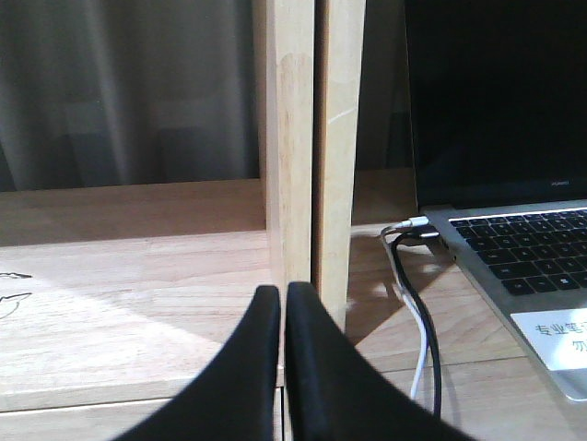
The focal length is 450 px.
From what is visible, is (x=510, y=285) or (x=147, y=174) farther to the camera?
(x=147, y=174)

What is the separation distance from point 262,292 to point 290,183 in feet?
0.426

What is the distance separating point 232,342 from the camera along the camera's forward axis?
87mm

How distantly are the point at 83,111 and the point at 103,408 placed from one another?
1.343ft

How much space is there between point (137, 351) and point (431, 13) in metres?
0.392

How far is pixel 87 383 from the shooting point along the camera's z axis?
0.287 metres

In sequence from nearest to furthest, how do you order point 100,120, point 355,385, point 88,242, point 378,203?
1. point 355,385
2. point 88,242
3. point 378,203
4. point 100,120

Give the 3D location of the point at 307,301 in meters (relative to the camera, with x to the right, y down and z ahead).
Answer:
(0.003, 0.018, 0.105)

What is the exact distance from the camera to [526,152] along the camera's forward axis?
1.526 ft

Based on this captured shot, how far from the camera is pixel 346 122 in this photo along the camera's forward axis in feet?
0.740

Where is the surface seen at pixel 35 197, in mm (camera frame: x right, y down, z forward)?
(-293, -26, 514)

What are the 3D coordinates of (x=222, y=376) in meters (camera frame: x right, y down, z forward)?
(-0.012, 0.025, 0.075)

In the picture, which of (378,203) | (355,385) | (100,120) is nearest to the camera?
(355,385)

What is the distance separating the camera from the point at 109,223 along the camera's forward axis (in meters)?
0.460

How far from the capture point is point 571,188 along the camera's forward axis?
1.562 ft

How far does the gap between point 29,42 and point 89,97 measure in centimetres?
8.7

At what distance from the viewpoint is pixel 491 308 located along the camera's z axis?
34.3cm

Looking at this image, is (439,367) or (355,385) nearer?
(355,385)

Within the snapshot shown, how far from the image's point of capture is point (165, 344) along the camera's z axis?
31.4 cm

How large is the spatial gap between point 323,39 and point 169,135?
43.3 centimetres

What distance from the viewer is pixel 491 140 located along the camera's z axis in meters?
0.459
